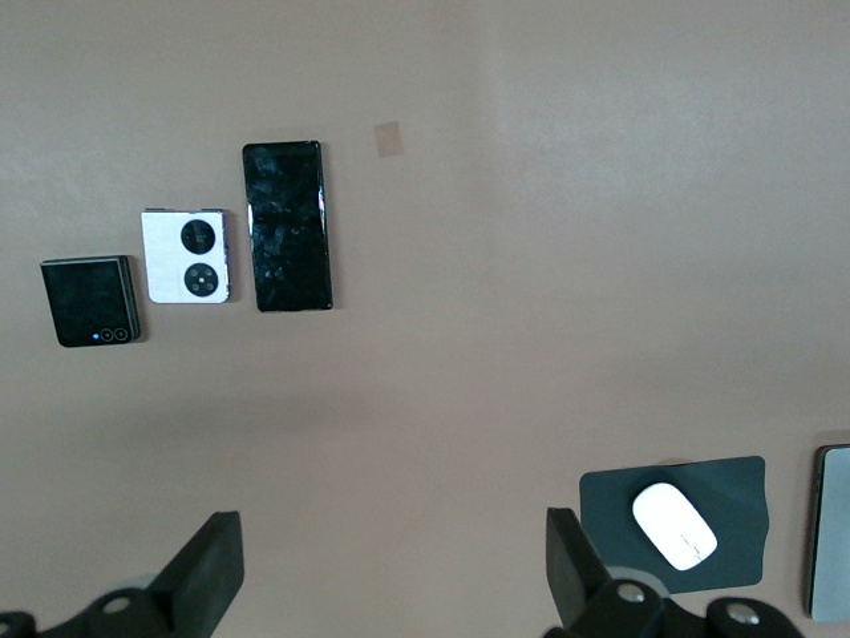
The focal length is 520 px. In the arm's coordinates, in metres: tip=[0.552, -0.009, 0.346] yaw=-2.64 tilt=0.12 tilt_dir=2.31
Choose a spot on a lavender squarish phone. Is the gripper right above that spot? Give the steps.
Lavender squarish phone: pixel (186, 257)
Where the gripper would land: (408, 314)
Offset right in the picture: about -0.204 m
Offset up in the picture: about 0.062 m
Picture right, in the arm's axes = (cos(yaw), sin(yaw)) = (cos(-2.64), sin(-2.64)) = (-0.877, -0.481)
Picture up, in the arm's axes = (-sin(yaw), cos(yaw)) = (0.481, -0.877)
Move = offset right * picture right + offset up * picture up = -0.204 * (-0.877, -0.481) + 0.062 * (0.481, -0.877) = (0.209, 0.044) m
Target = tip + move = (0.552, -0.009) + (0.209, 0.044) = (0.761, 0.035) m
Length of the move = sqrt(0.209^2 + 0.044^2) = 0.214 m
Lined up (within 0.02 m)? 0.214 >= 0.02, so no
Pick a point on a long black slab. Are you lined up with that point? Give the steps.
Long black slab: pixel (286, 225)
Where the gripper would land: (408, 314)
Offset right in the picture: about -0.112 m
Offset up in the picture: about 0.089 m
Picture right, in the arm's axes = (cos(yaw), sin(yaw)) = (cos(-2.64), sin(-2.64)) = (-0.877, -0.481)
Picture up, in the arm's axes = (-sin(yaw), cos(yaw)) = (0.481, -0.877)
Move = offset right * picture right + offset up * picture up = -0.112 * (-0.877, -0.481) + 0.089 * (0.481, -0.877) = (0.141, -0.024) m
Target = tip + move = (0.552, -0.009) + (0.141, -0.024) = (0.693, -0.033) m
Length of the move = sqrt(0.141^2 + (-0.024)^2) = 0.143 m
Lined up (within 0.02 m)? 0.143 >= 0.02, so no
